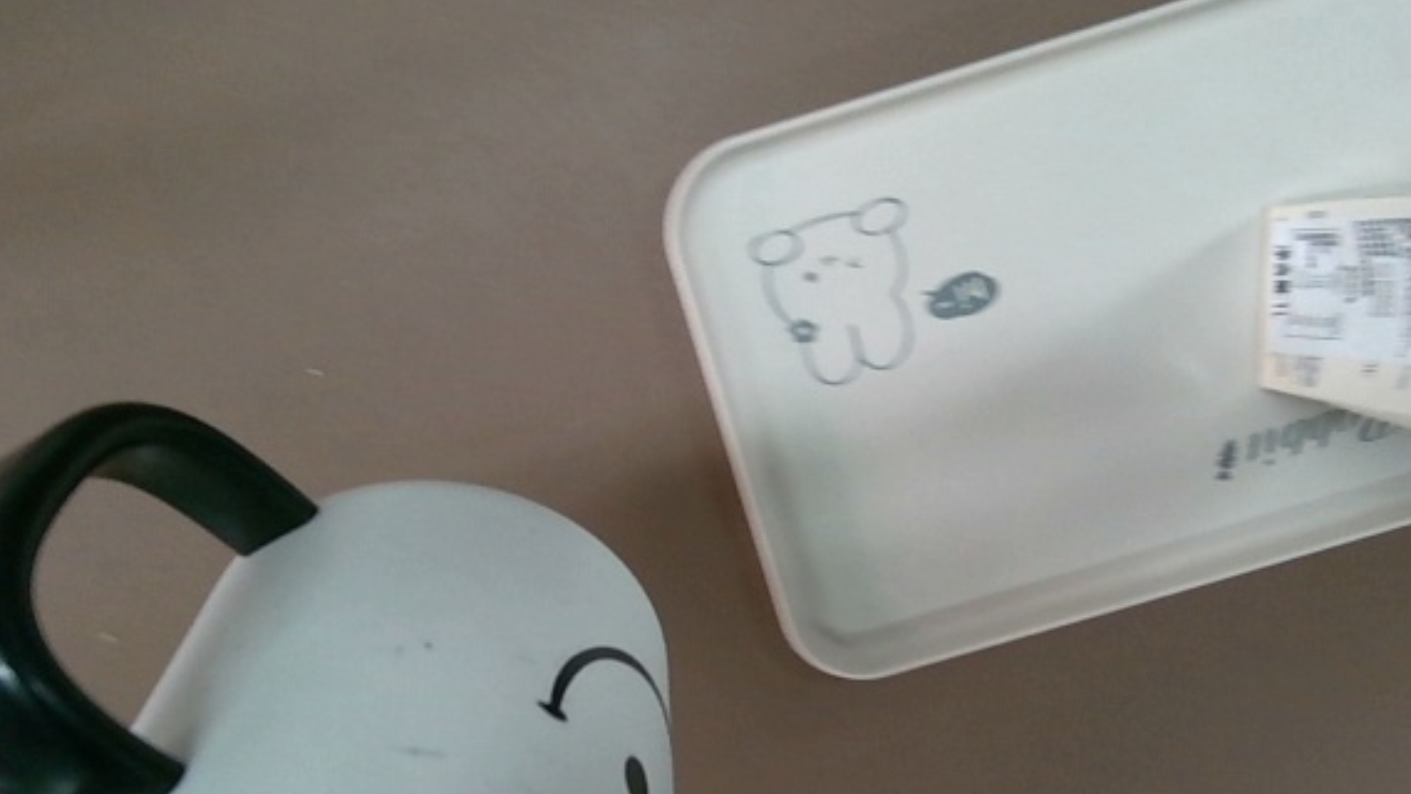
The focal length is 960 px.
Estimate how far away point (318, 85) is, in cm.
34.7
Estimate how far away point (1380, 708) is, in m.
0.42
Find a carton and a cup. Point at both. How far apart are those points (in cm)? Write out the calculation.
Carton: at (1389, 306), depth ≈ 31.9 cm
Cup: at (410, 666), depth ≈ 12.8 cm
Difference in the image plane ≈ 27.8 cm
Depth difference = 31.9 - 12.8 = 19.1 cm
Distance = √(difference in the image plane² + depth difference²) = √(27.8² + 19.1²) = 33.7 cm
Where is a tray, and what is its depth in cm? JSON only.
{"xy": [1030, 492], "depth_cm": 39.5}
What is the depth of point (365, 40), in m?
0.34
